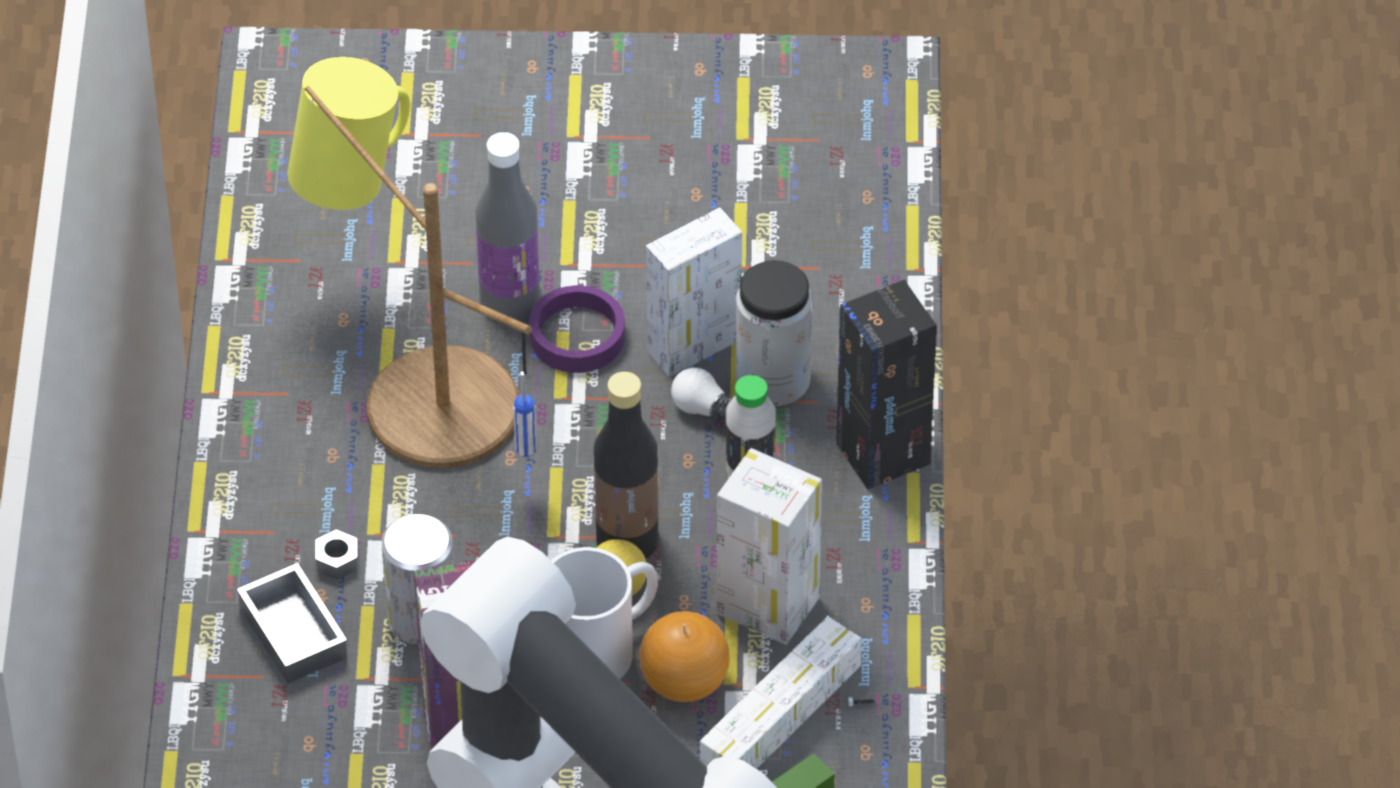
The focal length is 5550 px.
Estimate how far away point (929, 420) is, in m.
5.300
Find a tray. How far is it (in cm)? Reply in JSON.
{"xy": [292, 623], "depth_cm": 523.0}
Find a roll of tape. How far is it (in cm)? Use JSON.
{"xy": [577, 300], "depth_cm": 547.5}
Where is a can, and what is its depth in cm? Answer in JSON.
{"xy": [408, 556], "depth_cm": 513.0}
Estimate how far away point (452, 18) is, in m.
7.017
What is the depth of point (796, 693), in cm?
512.5
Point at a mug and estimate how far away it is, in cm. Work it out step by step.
Pixel: (327, 149)
Endpoints: (337, 209), (362, 60)
Apparent size = sqrt((362 - 337)^2 + (209 - 60)^2) = 151 px
Real size: about 14.4 cm
Depth = focal length * real size / apparent size = 5550 * 14.4 / 151 = 529.3 cm
